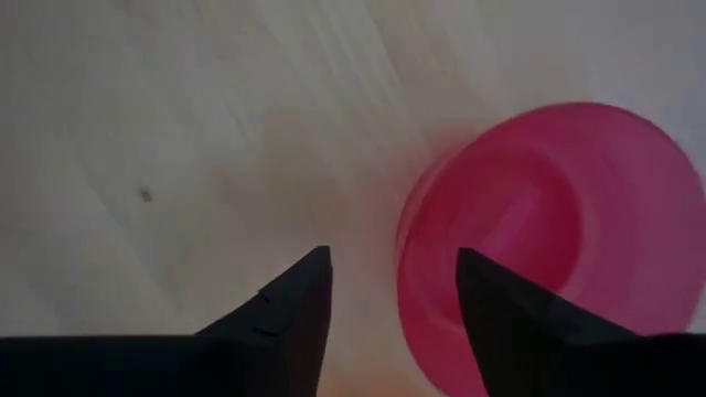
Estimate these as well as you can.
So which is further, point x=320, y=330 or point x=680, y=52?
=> Point x=680, y=52.
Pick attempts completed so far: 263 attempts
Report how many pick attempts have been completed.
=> 263 attempts
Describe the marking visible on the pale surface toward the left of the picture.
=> a small dark spot
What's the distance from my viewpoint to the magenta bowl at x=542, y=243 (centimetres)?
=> 17.3 cm.
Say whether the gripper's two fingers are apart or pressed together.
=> apart
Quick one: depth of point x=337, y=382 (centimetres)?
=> 17.6 cm.
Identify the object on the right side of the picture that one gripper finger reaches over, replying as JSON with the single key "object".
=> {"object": "pink cup or bowl"}
